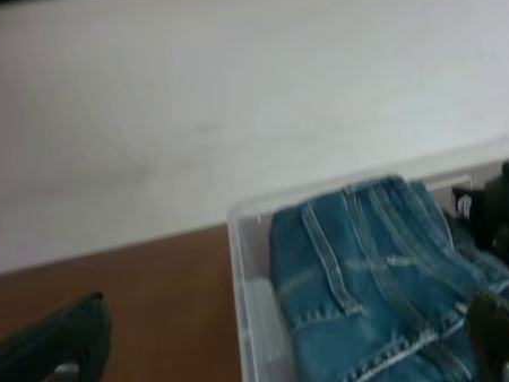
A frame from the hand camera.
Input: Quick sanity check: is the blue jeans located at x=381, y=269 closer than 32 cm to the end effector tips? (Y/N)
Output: Y
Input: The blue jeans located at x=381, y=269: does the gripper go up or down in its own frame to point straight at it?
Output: down
